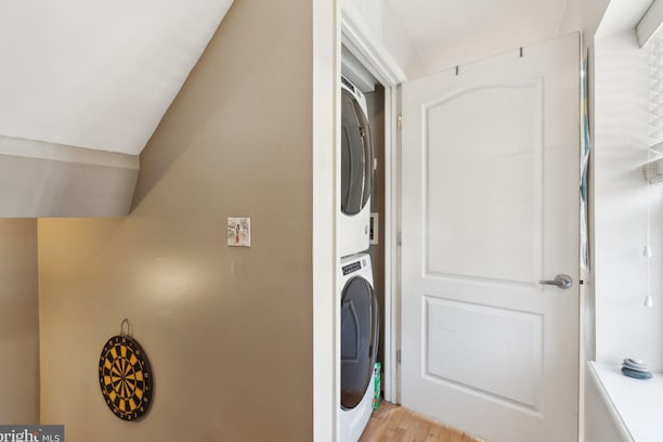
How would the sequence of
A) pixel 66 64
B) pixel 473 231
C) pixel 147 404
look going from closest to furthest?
pixel 66 64 < pixel 147 404 < pixel 473 231

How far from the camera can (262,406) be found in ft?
3.61

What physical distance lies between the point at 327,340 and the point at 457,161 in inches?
48.1

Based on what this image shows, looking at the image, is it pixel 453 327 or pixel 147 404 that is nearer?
pixel 147 404

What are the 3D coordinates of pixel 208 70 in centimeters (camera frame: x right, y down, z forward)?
(-48, -59, 121)

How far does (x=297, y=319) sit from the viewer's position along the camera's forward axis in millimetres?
1023

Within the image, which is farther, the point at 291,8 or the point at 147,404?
the point at 147,404

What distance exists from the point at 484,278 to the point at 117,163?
1.87m

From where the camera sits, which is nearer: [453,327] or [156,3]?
[156,3]

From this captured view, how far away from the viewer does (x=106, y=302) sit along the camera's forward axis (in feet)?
5.09

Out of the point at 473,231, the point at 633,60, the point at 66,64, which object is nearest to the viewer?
the point at 66,64

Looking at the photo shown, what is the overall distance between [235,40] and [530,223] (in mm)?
1552

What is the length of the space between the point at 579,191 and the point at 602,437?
96cm

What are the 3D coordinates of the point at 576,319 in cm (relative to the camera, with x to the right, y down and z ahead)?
(113, 45, 141)

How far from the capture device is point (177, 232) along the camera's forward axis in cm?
131

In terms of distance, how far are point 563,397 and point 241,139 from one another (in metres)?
1.85

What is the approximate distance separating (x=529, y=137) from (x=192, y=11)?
1.56 m

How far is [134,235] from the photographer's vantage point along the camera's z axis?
1.44m

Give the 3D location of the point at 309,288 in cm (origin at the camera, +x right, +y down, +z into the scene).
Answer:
(-7, 22, 100)

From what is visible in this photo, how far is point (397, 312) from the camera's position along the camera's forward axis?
199 centimetres

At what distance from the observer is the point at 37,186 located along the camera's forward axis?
1185 millimetres

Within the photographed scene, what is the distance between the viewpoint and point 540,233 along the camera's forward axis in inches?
58.9

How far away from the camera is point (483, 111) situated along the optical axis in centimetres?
164
